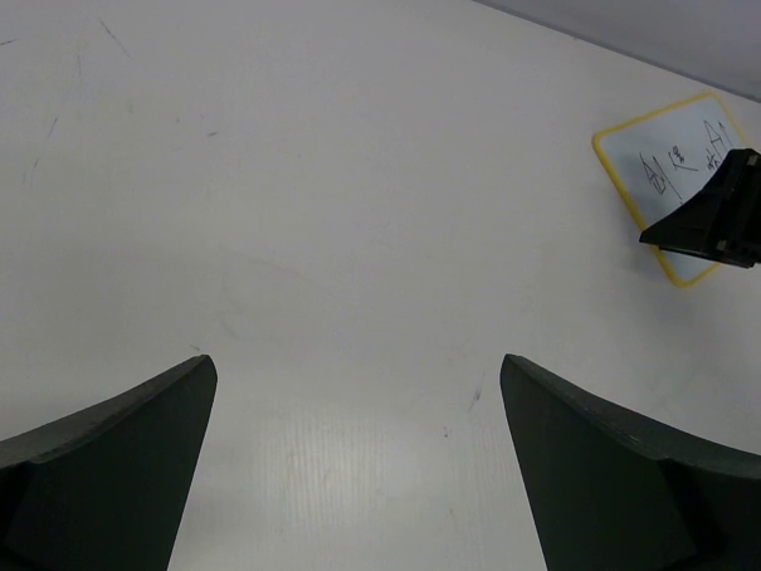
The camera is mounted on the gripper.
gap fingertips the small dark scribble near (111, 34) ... 418mm
